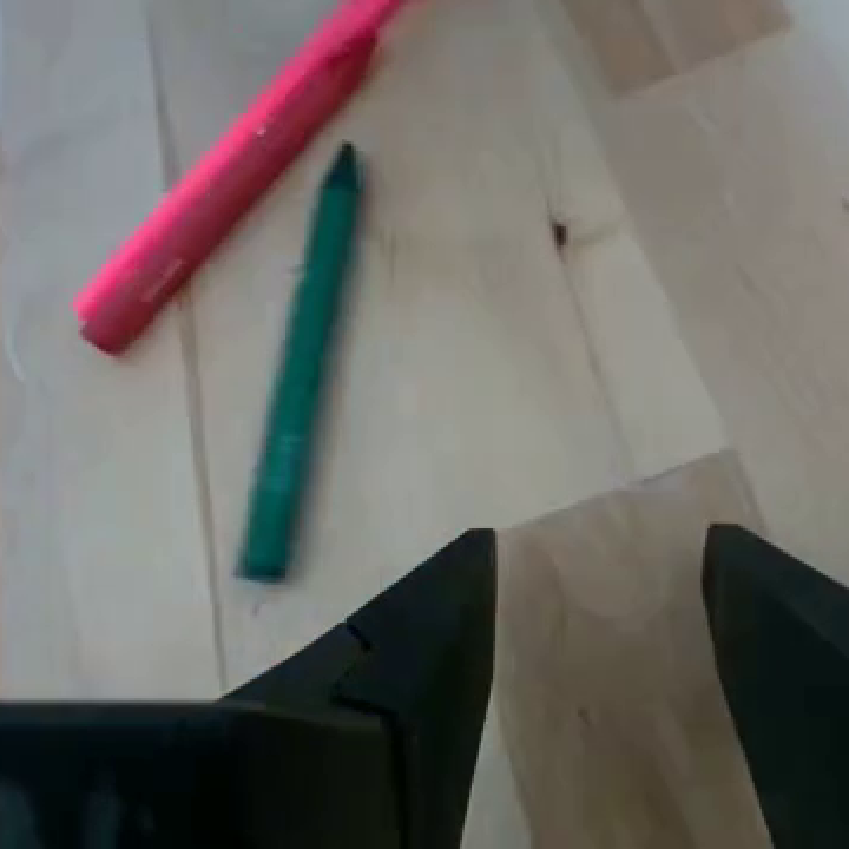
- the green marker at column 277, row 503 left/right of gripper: left
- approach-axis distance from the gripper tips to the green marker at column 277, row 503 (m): 0.02
